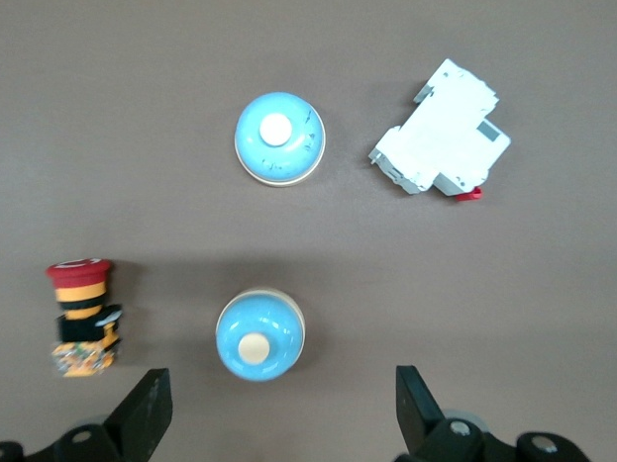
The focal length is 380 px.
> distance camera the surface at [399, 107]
10.9 inches
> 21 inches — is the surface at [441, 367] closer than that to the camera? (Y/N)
Y
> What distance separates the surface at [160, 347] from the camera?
11.2 inches
